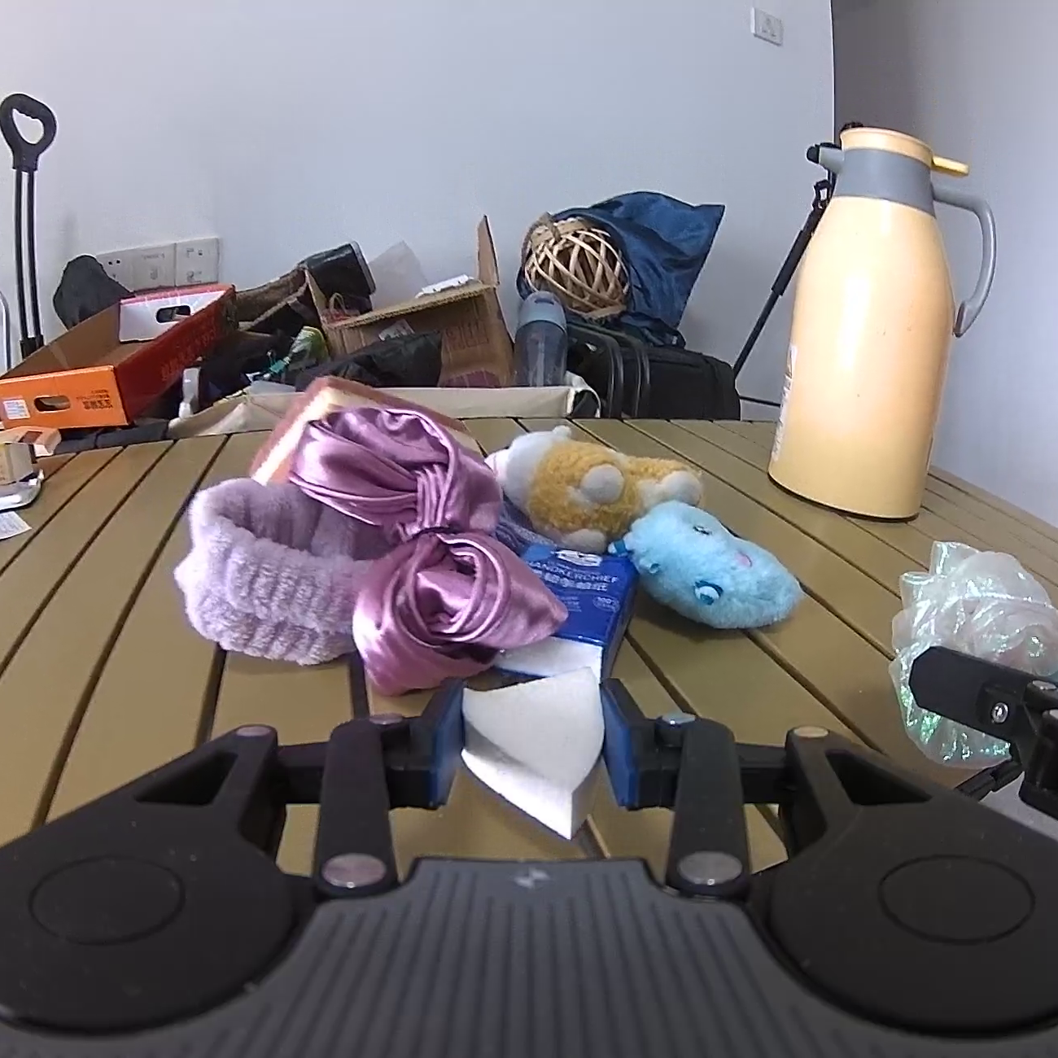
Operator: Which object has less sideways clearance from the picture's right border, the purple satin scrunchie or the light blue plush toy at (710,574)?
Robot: the light blue plush toy
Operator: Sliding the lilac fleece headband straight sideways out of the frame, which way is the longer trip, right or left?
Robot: right
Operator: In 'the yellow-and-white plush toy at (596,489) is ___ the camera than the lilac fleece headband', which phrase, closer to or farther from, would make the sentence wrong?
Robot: closer to
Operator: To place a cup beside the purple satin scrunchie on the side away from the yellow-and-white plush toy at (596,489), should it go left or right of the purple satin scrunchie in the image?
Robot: left
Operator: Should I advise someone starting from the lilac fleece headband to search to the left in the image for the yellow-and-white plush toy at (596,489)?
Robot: no
